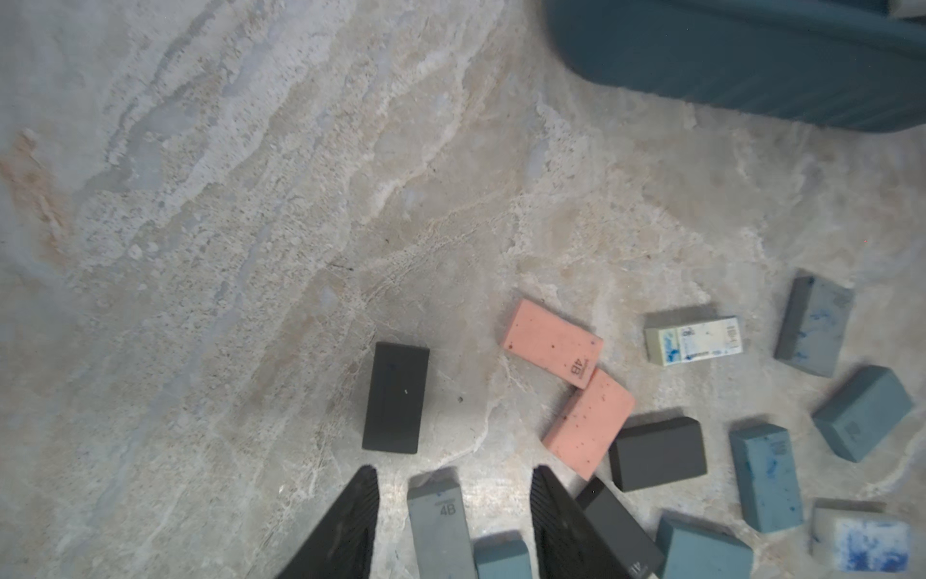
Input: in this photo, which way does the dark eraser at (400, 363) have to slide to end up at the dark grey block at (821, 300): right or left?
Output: right
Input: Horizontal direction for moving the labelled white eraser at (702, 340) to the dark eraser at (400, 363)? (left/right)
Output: left
